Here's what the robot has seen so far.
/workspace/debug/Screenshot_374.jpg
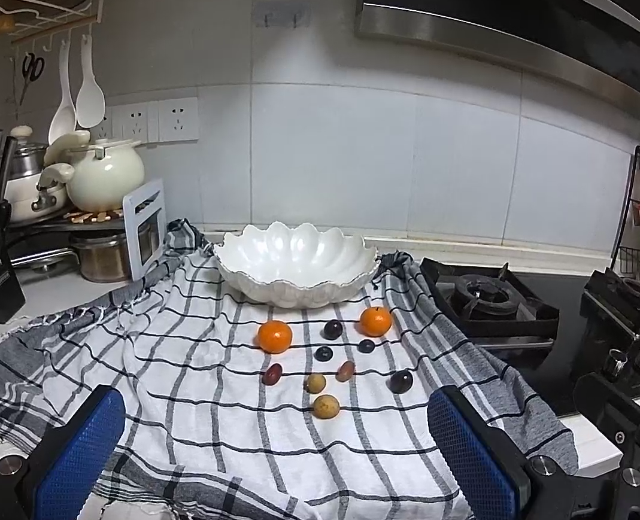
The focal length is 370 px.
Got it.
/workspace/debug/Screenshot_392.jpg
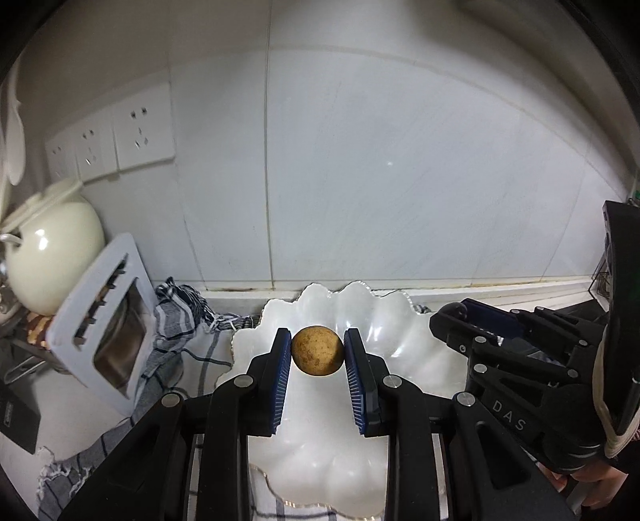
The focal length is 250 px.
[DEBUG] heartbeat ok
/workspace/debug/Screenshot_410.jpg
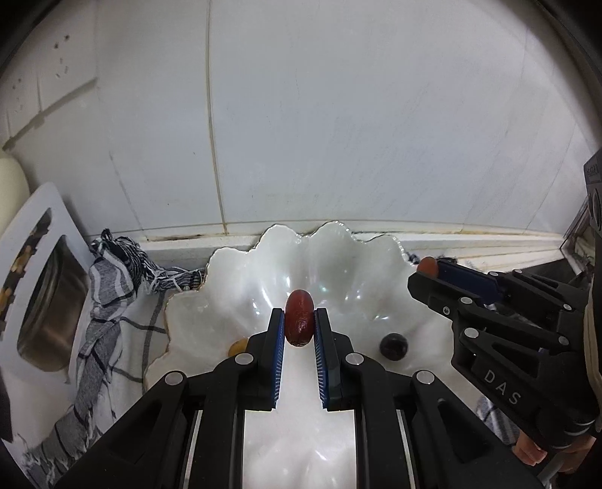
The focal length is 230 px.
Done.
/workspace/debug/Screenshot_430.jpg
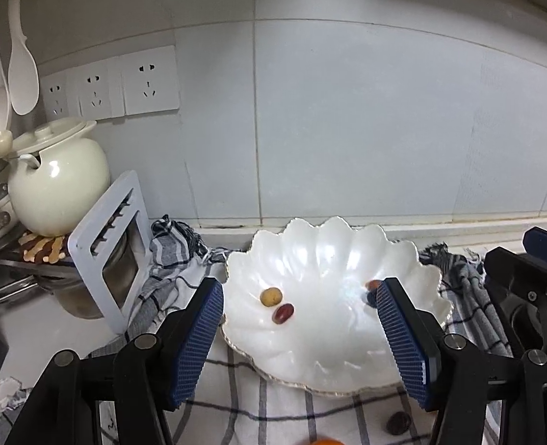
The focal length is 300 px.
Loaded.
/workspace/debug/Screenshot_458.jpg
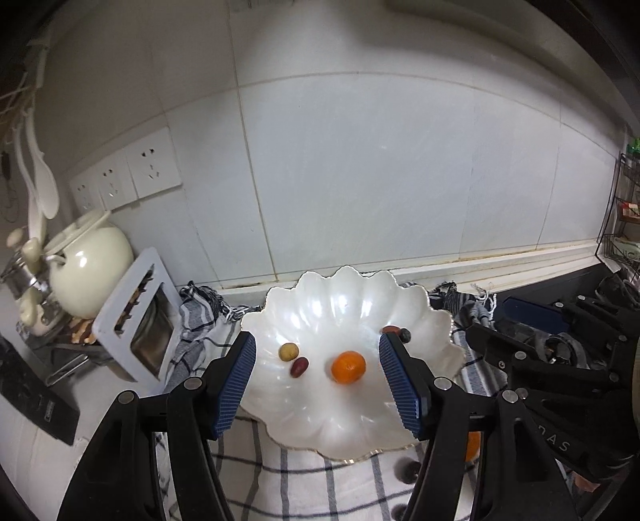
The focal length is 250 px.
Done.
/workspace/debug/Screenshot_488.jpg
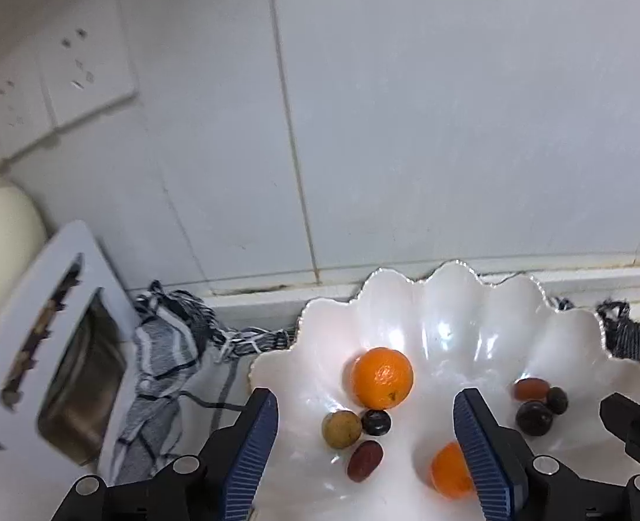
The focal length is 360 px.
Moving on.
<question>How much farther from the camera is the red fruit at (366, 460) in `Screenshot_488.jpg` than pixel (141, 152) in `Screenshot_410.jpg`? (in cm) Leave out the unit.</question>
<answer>4.9</answer>
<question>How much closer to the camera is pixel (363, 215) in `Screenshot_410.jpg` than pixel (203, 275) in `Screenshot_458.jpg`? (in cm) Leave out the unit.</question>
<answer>14.0</answer>
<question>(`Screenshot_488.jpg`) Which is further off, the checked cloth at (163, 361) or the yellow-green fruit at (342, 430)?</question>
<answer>checked cloth</answer>
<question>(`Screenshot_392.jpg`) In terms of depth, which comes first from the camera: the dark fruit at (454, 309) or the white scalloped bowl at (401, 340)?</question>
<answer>dark fruit</answer>
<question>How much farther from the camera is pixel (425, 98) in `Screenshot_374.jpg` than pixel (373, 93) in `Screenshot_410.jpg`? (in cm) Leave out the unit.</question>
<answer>52.3</answer>
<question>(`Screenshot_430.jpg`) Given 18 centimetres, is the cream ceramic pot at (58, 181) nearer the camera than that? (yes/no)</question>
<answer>No</answer>
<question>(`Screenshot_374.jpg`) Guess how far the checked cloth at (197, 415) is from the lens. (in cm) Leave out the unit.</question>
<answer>34.5</answer>
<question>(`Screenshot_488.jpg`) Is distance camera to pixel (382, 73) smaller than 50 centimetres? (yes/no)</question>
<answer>Yes</answer>
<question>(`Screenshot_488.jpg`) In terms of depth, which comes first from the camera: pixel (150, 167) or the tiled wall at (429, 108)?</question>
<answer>tiled wall at (429, 108)</answer>
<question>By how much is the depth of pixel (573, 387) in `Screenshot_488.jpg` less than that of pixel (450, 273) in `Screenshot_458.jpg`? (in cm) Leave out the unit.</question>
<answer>19.5</answer>
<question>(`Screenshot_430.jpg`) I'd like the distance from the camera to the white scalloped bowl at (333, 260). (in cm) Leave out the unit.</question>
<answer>44.9</answer>
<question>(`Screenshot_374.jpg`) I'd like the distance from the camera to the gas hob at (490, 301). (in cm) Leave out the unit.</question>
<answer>55.7</answer>
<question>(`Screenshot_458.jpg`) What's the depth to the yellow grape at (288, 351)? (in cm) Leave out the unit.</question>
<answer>32.2</answer>
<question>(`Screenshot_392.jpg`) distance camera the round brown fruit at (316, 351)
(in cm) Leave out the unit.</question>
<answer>11.0</answer>
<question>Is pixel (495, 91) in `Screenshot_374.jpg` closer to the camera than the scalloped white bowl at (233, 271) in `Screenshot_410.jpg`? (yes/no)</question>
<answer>No</answer>
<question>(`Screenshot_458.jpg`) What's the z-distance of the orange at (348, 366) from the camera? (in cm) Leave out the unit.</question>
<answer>27.4</answer>
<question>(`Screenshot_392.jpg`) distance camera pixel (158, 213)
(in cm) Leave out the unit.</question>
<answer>26.1</answer>
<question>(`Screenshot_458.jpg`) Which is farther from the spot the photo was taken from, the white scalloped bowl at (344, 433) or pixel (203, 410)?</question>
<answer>white scalloped bowl at (344, 433)</answer>
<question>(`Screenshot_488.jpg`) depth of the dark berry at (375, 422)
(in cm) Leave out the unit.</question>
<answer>23.5</answer>
